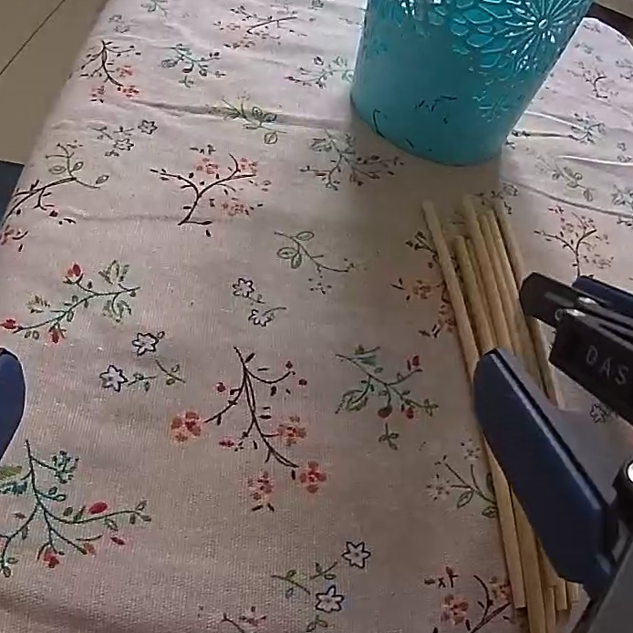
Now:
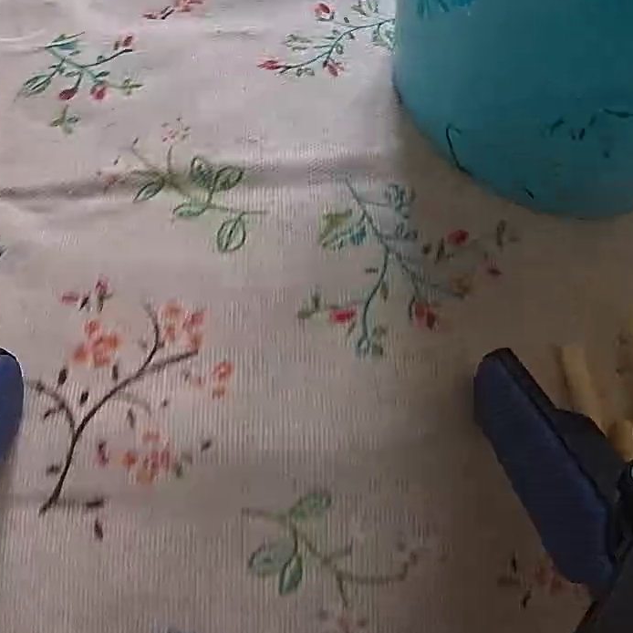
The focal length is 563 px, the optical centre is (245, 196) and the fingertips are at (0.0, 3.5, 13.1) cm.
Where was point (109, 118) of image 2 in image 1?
[209, 85]
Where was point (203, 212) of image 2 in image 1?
[257, 128]
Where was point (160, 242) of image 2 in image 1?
[237, 135]
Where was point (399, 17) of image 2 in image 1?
[356, 63]
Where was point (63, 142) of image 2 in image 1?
[186, 90]
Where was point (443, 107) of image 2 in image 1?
[371, 100]
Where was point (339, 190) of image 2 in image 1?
[320, 131]
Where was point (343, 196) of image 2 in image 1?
[322, 133]
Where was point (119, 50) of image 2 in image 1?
[212, 57]
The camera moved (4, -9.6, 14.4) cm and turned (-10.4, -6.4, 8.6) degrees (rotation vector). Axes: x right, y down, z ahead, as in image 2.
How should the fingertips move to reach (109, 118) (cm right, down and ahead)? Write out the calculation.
Match in image 1: (209, 85)
Lens distortion: small
Corrected for the turn = (209, 85) rotated by (10.4, 6.4, -8.6) degrees = (247, -23)
Disparity in y = -23 − 118 = -141 px
Pixels from centre = -23 − 196 = -219 px
Depth = (focal length × move down − pixels from centre × move ahead) / disparity = (563 × (-9.6) − (-219) × 14.4) / (-141) = (-5404.8 − (-3153.6)) / (-141) = -2251.2 / (-141) = 16.0 cm
Right of the camera = (x − centre x) × depth / focal length = (109 − 245) × 16.0 / 563 = -3.9 cm
Down from the camera = (y − centre y) × depth / focal length = (118 − 196) × 16.0 / 563 = -2.2 cm
Offset = (right, down, depth) − fingertips = (-3.9, -2.2, 16.0) − (0.0, 3.5, 13.1) = (-3.9, -5.7, 2.9) cm
Between the fingers? no
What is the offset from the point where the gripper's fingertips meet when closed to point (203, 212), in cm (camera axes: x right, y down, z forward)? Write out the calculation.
Match in image 1: (257, 128)
Lens distortion: small
Corrected for the turn = (257, 128) rotated by (10.4, 6.4, -8.6) degrees = (303, 14)
Disparity in y = 14 − 212 = -198 px
Pixels from centre = 14 − 196 = -182 px
Depth = (focal length × move down − pixels from centre × move ahead) / disparity = (563 × (-9.6) − (-182) × 14.4) / (-198) = (-5404.8 − (-2620.8)) / (-198) = -2784 / (-198) = 14.1 cm
Right of the camera = (x − centre x) × depth / focal length = (203 − 245) × 14.1 / 563 = -1.1 cm
Down from the camera = (y − centre y) × depth / focal length = (212 − 196) × 14.1 / 563 = 0.4 cm
Offset = (right, down, depth) − fingertips = (-1.1, 0.4, 14.1) − (0.0, 3.5, 13.1) = (-1.1, -3.1, 1.0) cm
Between the fingers? no
